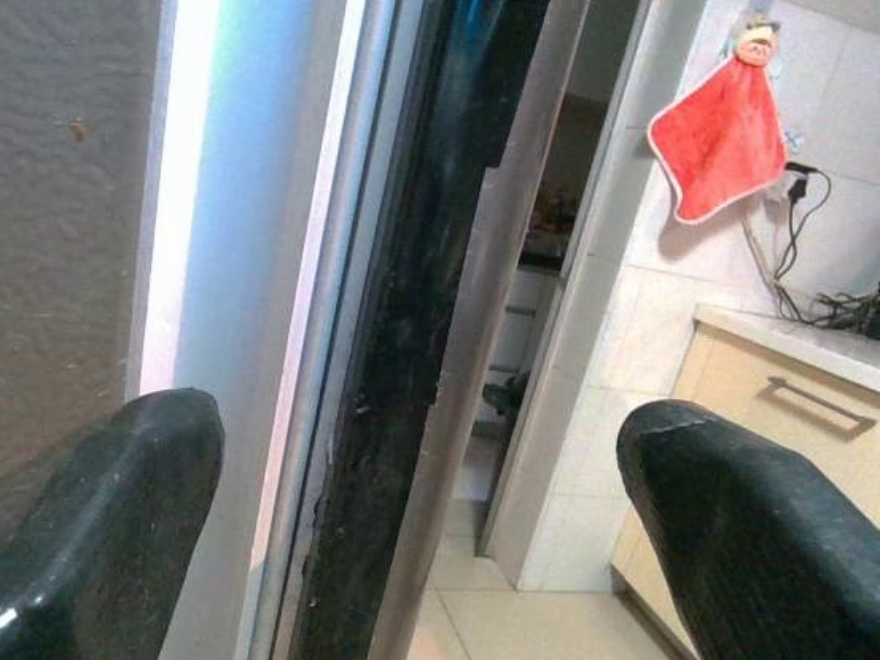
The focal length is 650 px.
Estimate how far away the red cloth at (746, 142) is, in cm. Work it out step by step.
Real span ≈ 21.7 cm
Edges: (693, 89), (780, 175)
Apparent span = √((780 − 693)² + (175 − 89)²) = 122 px
Distance from the camera = focal length × real span ÷ apparent span = 650 × 21.7 ÷ 122 = 115.6 cm
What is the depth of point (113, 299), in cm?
10.3
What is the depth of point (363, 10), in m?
0.093
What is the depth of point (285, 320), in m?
0.110
